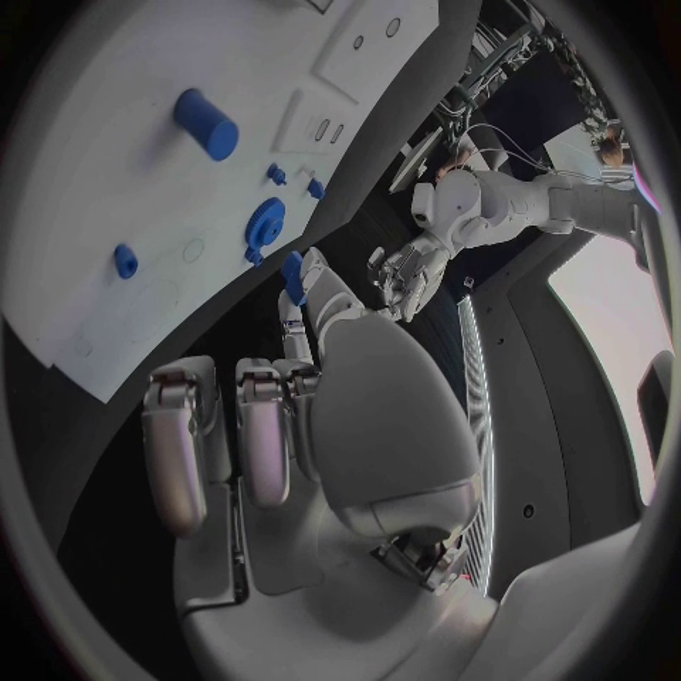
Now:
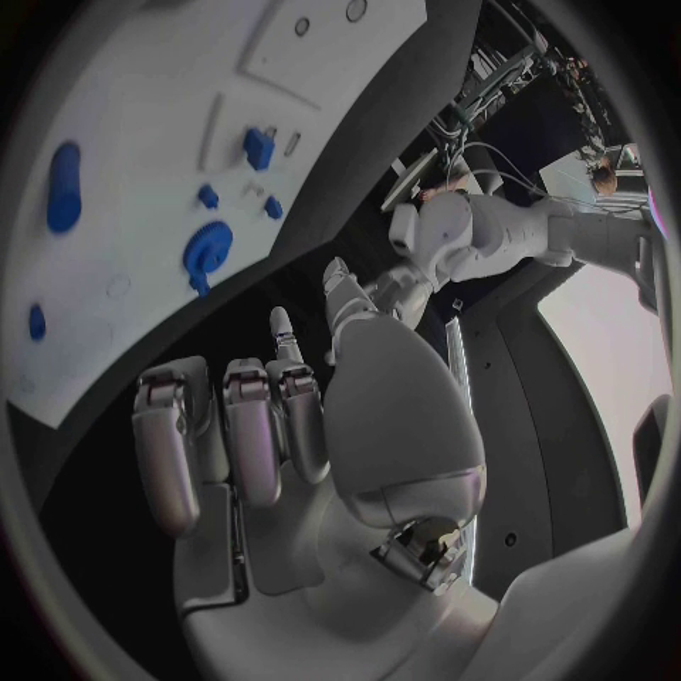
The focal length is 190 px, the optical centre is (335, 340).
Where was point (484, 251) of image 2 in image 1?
[492, 221]
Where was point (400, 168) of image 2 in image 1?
[408, 150]
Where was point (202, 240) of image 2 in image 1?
[263, 214]
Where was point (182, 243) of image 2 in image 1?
[247, 216]
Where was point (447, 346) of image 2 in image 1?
[460, 324]
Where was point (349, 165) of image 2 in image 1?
[371, 151]
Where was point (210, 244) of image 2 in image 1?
[268, 218]
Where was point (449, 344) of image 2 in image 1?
[461, 322]
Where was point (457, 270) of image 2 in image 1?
[470, 238]
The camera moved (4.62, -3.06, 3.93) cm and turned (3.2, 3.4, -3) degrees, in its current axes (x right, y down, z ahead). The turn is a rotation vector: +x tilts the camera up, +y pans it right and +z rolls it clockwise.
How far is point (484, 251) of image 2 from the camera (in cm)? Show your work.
In image 1: (492, 221)
Lens distortion: too large to triangulate
Estimated depth ≈ 21.0 cm
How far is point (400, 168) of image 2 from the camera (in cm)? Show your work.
In image 1: (408, 150)
Lens distortion: too large to triangulate
Estimated depth ≈ 127.0 cm
